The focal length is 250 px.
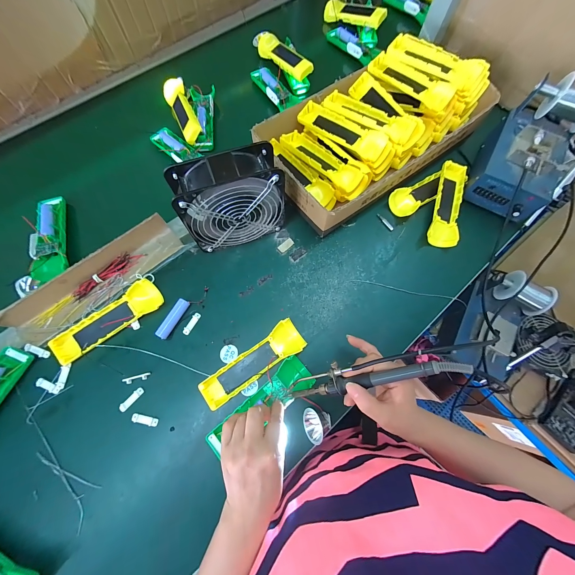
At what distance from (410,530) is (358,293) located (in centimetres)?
29.3

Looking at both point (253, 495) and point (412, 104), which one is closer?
point (253, 495)

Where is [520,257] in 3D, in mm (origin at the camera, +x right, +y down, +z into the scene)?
(637, -83, 681)

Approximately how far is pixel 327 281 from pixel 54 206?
0.520 metres

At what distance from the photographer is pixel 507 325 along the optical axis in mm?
493

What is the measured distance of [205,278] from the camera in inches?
16.82

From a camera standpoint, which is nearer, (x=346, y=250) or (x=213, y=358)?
(x=213, y=358)

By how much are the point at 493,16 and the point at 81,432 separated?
1.052 m

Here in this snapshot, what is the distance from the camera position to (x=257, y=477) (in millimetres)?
254

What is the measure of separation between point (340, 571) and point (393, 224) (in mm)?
460

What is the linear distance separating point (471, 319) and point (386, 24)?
905 mm

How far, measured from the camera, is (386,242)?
45.7cm

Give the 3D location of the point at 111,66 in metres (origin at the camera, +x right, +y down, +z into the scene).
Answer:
(-0.418, -0.526, 0.592)

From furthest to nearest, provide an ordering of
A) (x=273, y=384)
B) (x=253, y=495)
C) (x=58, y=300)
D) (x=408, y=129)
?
(x=408, y=129), (x=58, y=300), (x=273, y=384), (x=253, y=495)

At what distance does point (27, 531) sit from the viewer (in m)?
0.324

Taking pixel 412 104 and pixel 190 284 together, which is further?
pixel 412 104

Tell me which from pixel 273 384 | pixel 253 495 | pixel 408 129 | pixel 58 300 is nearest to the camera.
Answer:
pixel 253 495

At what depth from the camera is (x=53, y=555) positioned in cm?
31.8

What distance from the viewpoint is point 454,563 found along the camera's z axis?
0.567ft

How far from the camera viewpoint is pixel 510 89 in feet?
1.834

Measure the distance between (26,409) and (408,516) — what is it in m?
0.501

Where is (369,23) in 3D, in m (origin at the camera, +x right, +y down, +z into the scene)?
(0.209, -0.671, 0.633)

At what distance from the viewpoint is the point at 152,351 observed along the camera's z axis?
38.7 centimetres
